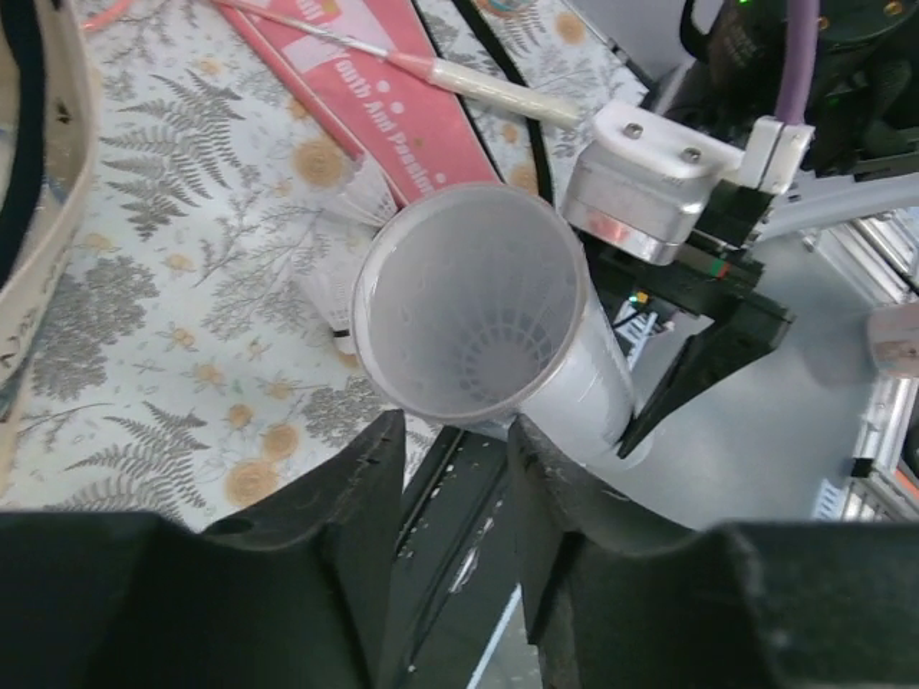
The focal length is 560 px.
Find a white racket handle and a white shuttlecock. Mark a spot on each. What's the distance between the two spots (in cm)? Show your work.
White racket handle: pixel (454, 78), depth: about 54.9 cm
White shuttlecock: pixel (365, 201), depth: about 48.3 cm
Difference in the image plane: about 15.9 cm
Depth difference = 54.9 - 48.3 = 6.6 cm
Total distance = sqrt(difference in the image plane^2 + depth difference^2) = sqrt(15.9^2 + 6.6^2) = 17.2 cm
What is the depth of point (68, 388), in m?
0.41
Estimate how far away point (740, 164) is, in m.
0.17
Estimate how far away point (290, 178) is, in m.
0.50
